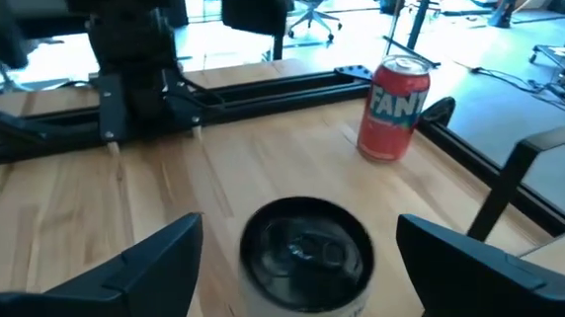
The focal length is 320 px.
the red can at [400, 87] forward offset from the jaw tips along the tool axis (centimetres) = 26.0
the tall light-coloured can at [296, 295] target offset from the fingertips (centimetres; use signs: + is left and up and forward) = 0.3, -2.7, -0.3
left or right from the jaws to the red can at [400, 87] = right
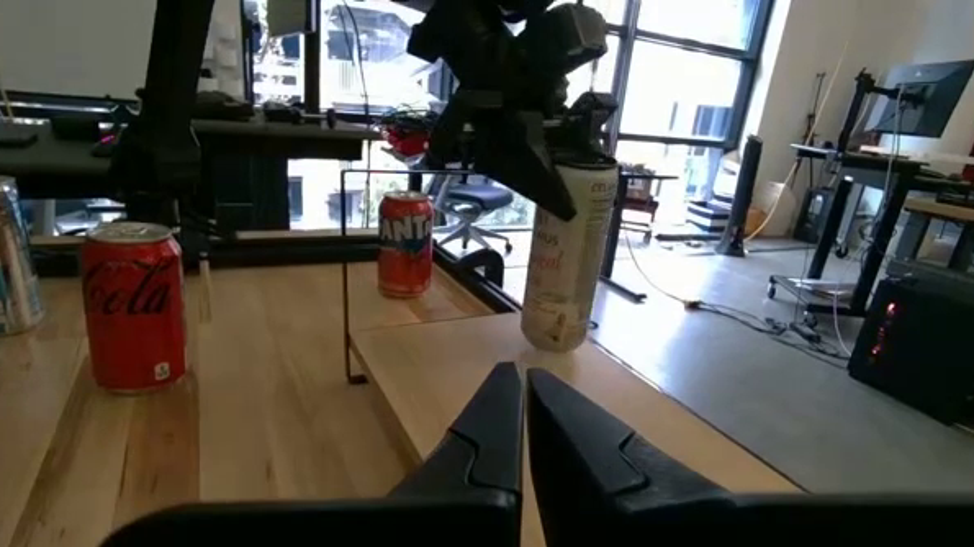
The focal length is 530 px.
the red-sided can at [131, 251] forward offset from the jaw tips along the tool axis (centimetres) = 26.3
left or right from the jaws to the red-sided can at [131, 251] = left
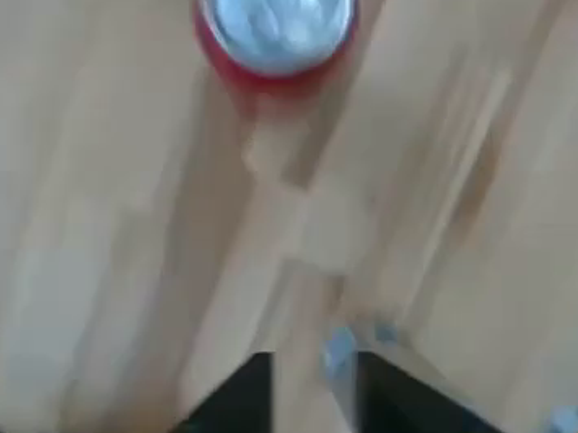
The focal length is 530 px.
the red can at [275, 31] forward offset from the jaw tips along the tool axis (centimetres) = 11.2
